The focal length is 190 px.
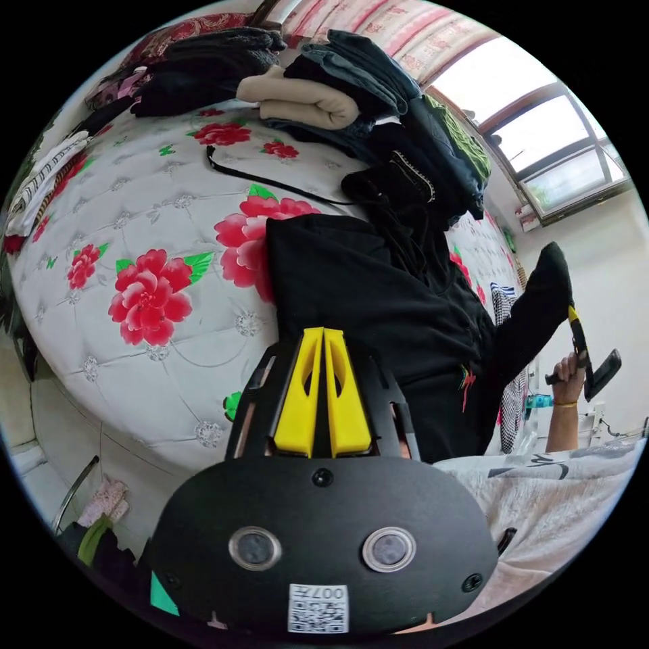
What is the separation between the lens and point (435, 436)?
0.36 meters

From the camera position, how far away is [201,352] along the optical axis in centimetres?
23.8

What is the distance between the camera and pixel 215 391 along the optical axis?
23.4 cm

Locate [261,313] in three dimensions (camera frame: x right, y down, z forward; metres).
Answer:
(-0.104, -0.025, 0.286)

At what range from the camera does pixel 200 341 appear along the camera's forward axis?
241mm

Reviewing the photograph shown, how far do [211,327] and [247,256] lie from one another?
0.433 feet

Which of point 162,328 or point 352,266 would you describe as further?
point 352,266

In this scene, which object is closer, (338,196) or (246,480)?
(246,480)

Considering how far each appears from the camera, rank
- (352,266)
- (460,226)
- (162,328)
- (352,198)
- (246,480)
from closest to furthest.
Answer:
(246,480)
(162,328)
(352,266)
(352,198)
(460,226)

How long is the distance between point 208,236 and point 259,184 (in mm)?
175

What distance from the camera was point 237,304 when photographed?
27.3cm

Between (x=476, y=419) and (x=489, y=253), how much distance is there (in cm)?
106.1

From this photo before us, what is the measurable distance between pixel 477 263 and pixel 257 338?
1.03 meters

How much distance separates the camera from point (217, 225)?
0.28 m

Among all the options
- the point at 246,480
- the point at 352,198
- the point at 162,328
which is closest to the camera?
the point at 246,480

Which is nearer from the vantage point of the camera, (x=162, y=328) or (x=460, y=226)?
(x=162, y=328)

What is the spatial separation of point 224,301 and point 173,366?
0.408 ft

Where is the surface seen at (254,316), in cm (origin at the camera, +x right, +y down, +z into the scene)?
(-11.3, -2.0, 28.1)

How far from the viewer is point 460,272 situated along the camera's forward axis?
0.53 m

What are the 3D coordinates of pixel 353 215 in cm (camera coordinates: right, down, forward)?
(6.2, -27.7, 41.1)

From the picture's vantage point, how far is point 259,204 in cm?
31.7

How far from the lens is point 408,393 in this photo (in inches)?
13.52

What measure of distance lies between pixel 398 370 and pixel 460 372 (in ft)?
0.82
